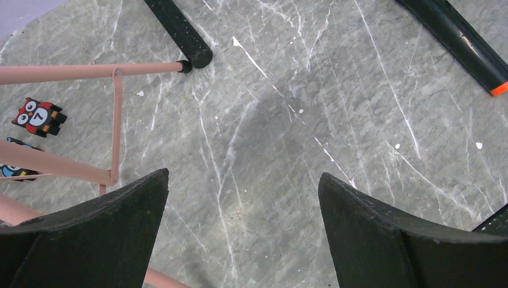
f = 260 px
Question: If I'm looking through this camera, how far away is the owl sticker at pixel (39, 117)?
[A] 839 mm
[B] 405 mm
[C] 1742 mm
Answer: [B]

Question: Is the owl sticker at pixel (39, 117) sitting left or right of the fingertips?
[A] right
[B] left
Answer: [B]

